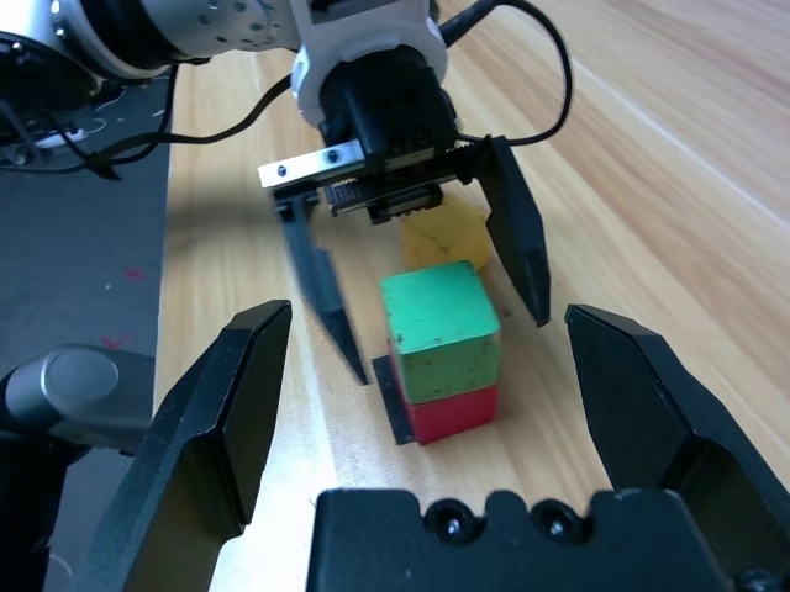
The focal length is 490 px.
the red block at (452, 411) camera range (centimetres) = 22
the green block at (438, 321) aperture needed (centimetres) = 4
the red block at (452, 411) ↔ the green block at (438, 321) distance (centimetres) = 5
